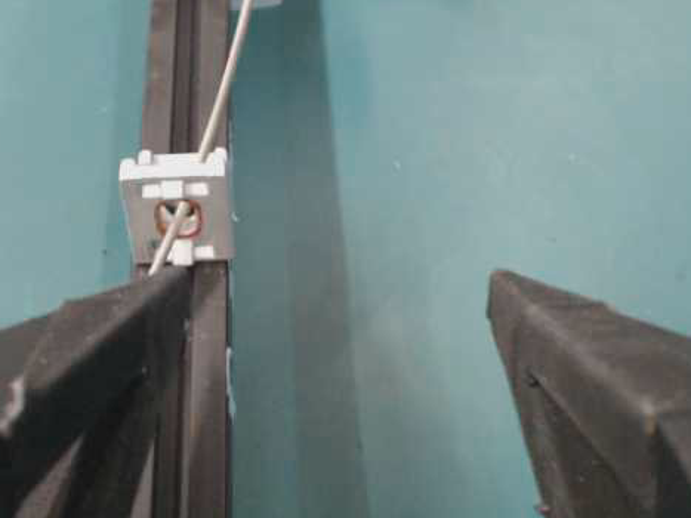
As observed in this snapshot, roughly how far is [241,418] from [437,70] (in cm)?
12.4

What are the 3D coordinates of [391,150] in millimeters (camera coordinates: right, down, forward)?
(13, -30, 263)

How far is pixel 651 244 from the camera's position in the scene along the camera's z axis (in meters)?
0.250

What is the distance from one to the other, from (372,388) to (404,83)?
0.327ft

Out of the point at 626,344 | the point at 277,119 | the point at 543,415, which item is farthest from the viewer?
the point at 277,119

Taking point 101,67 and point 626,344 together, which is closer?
point 626,344

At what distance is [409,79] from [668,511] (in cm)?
21.2

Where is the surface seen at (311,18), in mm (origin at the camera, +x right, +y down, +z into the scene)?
(-10, -73, 292)

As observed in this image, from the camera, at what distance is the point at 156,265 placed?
190 millimetres

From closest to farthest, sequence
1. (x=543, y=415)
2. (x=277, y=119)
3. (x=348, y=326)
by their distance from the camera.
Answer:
1. (x=543, y=415)
2. (x=348, y=326)
3. (x=277, y=119)

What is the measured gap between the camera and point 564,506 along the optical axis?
12.6 cm

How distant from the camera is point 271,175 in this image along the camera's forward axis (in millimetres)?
255

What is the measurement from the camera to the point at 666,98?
0.282 m

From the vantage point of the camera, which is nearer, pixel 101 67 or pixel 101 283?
pixel 101 283

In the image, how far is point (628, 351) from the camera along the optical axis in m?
0.103

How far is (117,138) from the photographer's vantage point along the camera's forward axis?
0.258 metres

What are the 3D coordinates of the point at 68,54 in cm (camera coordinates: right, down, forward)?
(-7.9, -5.9, 27.5)

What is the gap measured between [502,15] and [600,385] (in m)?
0.220

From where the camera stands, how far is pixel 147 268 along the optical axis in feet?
0.638

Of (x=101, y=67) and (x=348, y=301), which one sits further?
(x=101, y=67)

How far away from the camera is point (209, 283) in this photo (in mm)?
193

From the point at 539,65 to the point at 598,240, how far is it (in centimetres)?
6.5

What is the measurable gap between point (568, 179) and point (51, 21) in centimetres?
15.6
